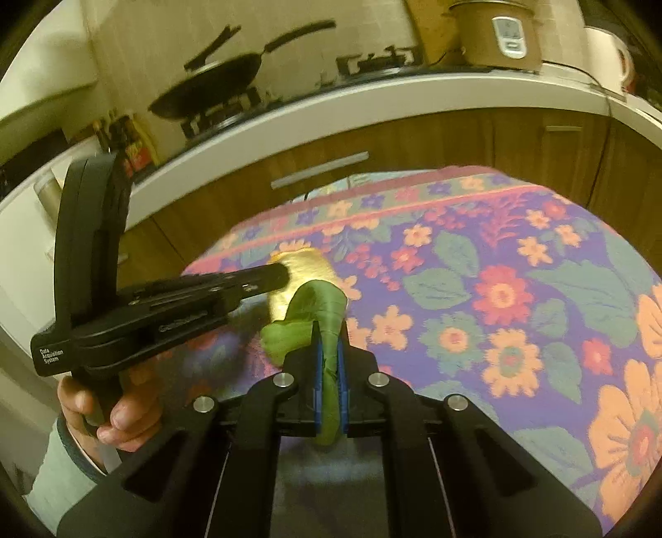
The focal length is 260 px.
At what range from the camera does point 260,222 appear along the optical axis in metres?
0.326

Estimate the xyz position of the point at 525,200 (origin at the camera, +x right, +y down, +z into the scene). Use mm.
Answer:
(196, -69, 194)

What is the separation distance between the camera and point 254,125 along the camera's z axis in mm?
286

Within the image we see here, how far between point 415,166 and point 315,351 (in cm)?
35.4

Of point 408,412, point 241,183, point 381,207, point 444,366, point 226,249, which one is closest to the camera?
point 408,412

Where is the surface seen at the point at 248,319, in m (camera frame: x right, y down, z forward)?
(-0.071, 0.044, 0.210)

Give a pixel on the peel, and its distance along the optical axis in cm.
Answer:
(302,265), 19.1 cm

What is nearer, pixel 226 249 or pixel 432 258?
pixel 432 258

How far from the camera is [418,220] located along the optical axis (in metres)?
0.227

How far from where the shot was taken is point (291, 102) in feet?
1.068

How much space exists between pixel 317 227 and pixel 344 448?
0.213 meters

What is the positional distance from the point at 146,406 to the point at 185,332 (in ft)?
0.274

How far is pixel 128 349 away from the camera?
0.263 feet

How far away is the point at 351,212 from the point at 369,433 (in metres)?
0.232

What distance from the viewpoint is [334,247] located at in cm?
23.7

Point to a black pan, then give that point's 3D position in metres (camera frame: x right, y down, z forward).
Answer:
(211, 83), at (-0.262, -0.410, 0.405)

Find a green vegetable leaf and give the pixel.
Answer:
(321,304)

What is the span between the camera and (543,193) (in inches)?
7.53

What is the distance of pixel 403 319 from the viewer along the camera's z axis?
0.162 m

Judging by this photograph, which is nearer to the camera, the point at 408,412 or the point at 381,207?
the point at 408,412

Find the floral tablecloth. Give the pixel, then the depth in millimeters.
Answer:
(497,290), 149 millimeters
